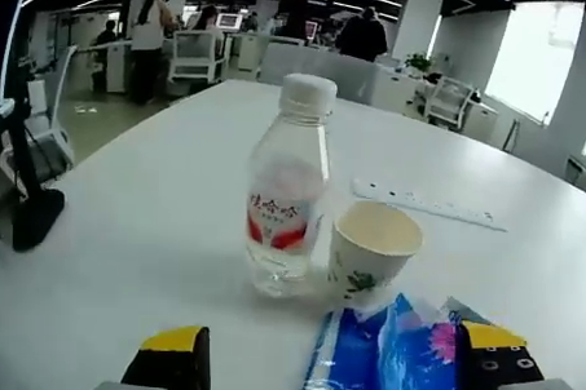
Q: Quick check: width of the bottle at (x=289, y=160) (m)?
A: 0.047
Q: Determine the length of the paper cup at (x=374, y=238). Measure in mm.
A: 94
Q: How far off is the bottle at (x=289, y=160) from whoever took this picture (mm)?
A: 158
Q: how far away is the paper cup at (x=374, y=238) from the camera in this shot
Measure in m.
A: 0.228
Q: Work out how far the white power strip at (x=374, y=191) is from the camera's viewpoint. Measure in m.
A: 0.413
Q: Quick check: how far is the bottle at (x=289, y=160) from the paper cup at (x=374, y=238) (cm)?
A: 10.7
